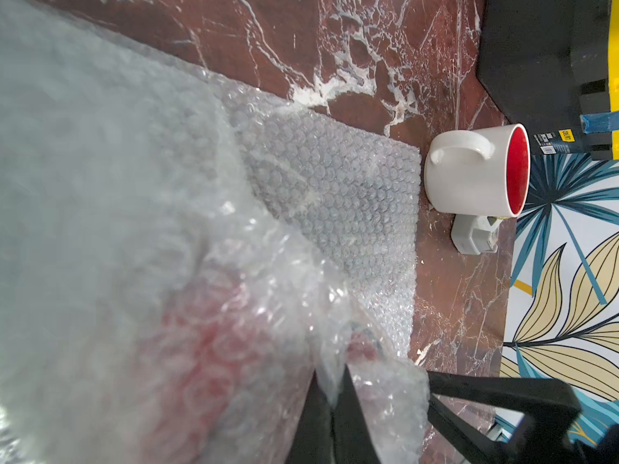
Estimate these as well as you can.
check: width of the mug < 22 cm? Yes.
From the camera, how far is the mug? 25.8 cm.
